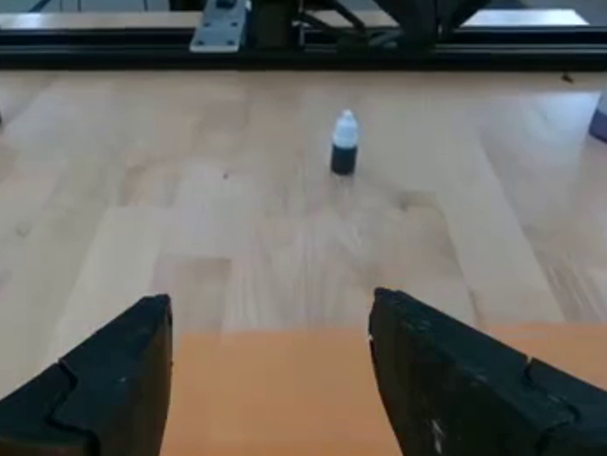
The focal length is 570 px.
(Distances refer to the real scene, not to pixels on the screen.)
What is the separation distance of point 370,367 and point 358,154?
20.3 centimetres

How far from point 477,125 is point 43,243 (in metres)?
0.359

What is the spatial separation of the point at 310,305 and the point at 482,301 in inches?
3.84

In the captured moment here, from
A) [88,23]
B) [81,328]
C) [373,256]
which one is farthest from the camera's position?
[88,23]

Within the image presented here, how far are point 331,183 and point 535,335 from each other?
0.170m

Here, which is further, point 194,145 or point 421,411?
point 194,145

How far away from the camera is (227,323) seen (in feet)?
1.048

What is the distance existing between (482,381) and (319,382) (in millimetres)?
227

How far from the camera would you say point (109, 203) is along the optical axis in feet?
1.302

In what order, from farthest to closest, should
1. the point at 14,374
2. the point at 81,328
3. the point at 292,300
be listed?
the point at 292,300
the point at 81,328
the point at 14,374

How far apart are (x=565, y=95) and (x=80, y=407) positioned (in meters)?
0.567

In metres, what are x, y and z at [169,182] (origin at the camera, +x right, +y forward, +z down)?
(-0.101, 0.420, -0.034)

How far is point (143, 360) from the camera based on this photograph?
0.078m

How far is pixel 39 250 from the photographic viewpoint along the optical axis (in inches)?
13.97

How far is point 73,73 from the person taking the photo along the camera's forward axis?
564 millimetres

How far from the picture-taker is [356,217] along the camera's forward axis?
0.398 metres

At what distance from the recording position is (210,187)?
0.418 meters

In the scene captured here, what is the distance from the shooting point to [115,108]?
50.9 centimetres

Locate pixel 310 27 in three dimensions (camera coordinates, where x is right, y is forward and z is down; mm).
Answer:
(6, 600, -211)

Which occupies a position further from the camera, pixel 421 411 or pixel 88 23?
pixel 88 23

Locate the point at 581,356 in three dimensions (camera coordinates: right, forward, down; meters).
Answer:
(0.140, 0.318, 0.065)

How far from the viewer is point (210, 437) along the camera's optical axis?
0.870 feet

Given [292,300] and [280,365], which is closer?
[280,365]
